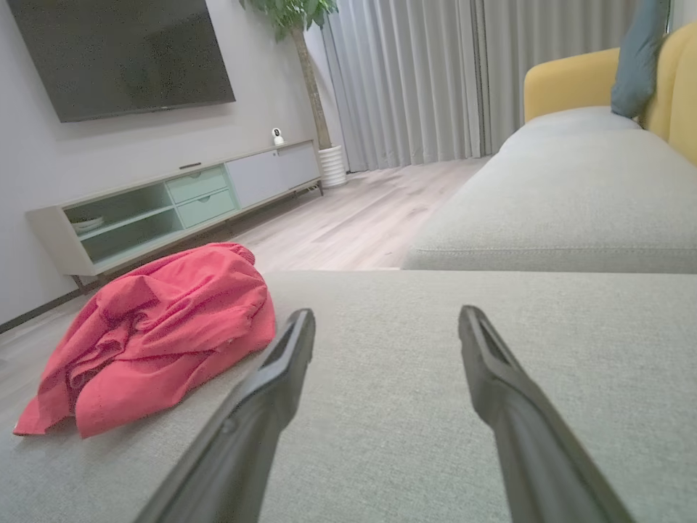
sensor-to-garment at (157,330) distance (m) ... 0.32
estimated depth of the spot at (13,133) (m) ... 1.87
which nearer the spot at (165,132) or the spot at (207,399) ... spot at (207,399)
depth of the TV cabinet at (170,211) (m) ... 2.27
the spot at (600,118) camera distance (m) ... 1.56
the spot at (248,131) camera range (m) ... 3.14
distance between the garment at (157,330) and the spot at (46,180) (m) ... 2.22
